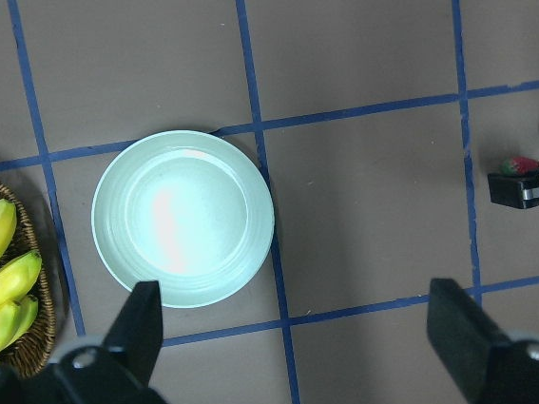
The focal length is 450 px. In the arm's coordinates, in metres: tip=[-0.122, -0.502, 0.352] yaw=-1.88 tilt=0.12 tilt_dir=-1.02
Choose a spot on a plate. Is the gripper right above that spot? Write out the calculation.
Plate: at (183, 208)
Going straight down, the gripper lands at: (256, 182)
Error right in the image ≈ -0.081 m
Error up in the image ≈ -0.030 m
Image right, in the arm's axes = (cos(yaw), sin(yaw)) = (cos(-1.88), sin(-1.88)) = (-0.304, -0.953)
Image up, in the arm's axes = (-sin(yaw), cos(yaw)) = (0.953, -0.304)
Move = error right × image right + error up × image up = -0.081 × (-0.304, -0.953) + (-0.030) × (0.953, -0.304) = (-0.004, 0.086) m
Goal = tip + move = (-0.122, -0.502) + (-0.004, 0.086) = (-0.126, -0.416) m
Distance to move = √((-0.004)² + 0.086²) = 0.086 m
Lined up (within 0.02 m)? 0.086 ≥ 0.02, so no
